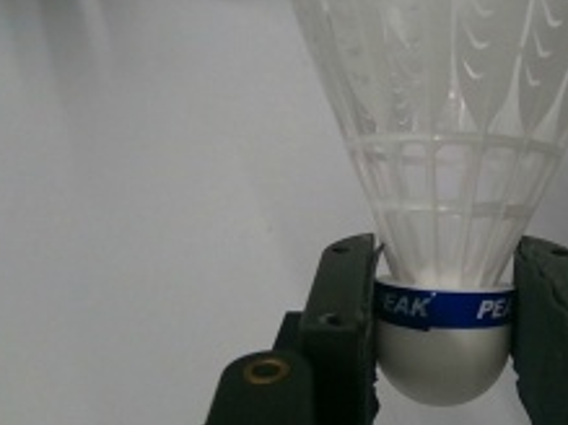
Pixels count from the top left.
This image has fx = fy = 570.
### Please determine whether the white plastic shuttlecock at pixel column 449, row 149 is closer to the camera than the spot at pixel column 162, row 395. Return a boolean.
true

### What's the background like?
It's a plain, pale grey surface with soft shadows.

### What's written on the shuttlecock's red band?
The band is blue, and reads "PEAK".

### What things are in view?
A shuttlecock and dark gripper jaws.

